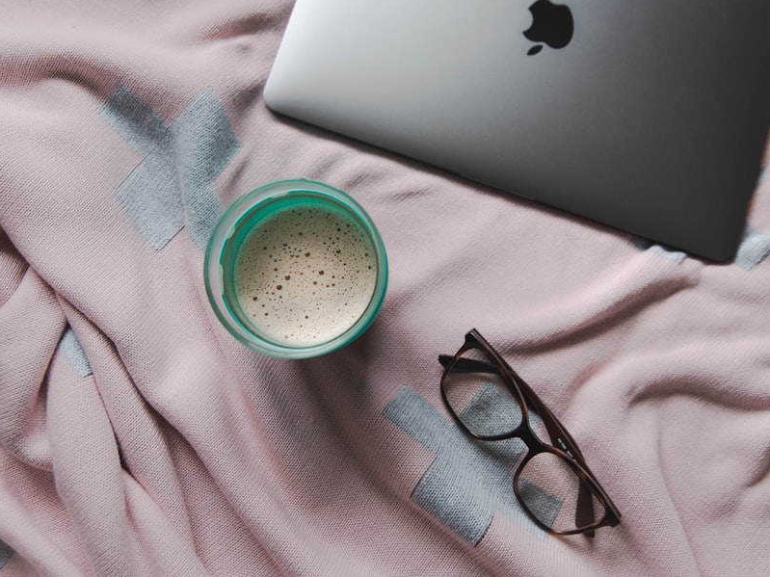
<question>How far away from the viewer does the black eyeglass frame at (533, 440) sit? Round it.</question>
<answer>~47 centimeters</answer>
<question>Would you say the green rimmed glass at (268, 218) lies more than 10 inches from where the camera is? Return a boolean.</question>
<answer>true</answer>
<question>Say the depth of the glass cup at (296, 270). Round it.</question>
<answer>~45 centimeters</answer>
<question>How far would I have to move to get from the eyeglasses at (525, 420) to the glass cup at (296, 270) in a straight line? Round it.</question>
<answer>~15 centimeters</answer>
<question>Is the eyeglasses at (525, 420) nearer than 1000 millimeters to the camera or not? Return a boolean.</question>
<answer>true</answer>
